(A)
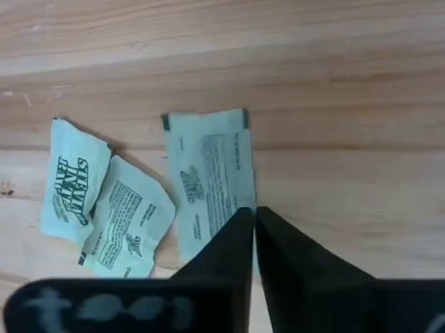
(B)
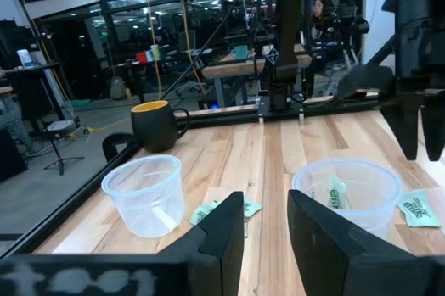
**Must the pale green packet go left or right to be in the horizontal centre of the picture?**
Left

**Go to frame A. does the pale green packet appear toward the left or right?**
Left

